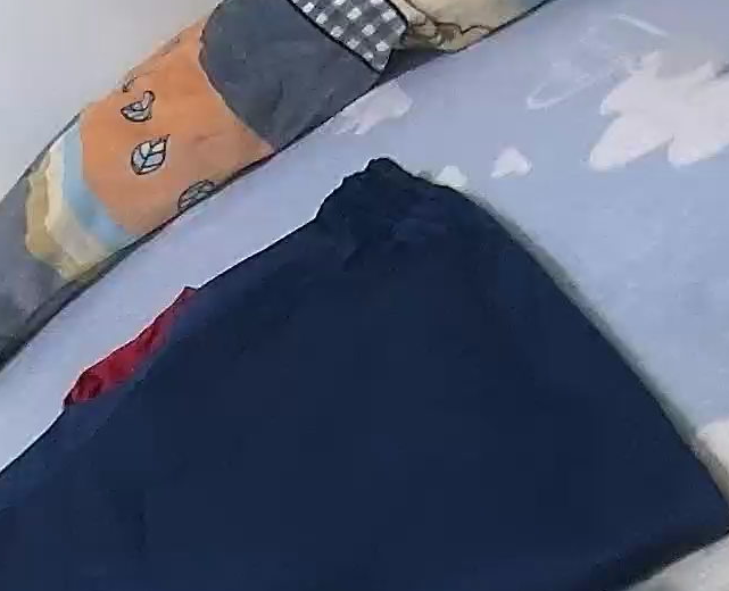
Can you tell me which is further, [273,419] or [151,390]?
[151,390]

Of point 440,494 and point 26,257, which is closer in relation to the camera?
point 440,494

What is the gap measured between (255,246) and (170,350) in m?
0.142

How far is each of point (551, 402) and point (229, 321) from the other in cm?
24.0

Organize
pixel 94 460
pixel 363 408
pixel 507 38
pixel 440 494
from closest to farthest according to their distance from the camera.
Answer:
pixel 440 494, pixel 363 408, pixel 94 460, pixel 507 38

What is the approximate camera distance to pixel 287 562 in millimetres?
282

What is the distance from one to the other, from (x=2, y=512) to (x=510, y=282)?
40.8cm

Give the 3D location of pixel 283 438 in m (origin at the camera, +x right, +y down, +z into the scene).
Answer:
(-0.040, 0.070, 0.341)

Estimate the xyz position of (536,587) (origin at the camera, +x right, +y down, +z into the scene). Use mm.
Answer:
(60, 96, 220)

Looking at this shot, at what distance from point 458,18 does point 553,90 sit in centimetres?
18.4

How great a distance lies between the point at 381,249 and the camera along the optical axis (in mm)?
418

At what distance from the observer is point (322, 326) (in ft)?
1.275

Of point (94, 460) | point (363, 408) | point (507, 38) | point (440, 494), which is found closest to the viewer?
point (440, 494)

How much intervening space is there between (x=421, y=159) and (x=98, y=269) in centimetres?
40.7

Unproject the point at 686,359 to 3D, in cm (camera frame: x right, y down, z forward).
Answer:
(12.6, 1.8, 25.6)

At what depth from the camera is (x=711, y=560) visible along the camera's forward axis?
199 millimetres

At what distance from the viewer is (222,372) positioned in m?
0.410

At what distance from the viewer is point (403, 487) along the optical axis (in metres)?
0.278

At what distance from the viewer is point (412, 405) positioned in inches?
12.17

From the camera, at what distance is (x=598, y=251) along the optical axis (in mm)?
329

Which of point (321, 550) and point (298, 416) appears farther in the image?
point (298, 416)

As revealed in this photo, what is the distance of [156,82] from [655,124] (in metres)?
0.519

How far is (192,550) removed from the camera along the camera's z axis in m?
0.320
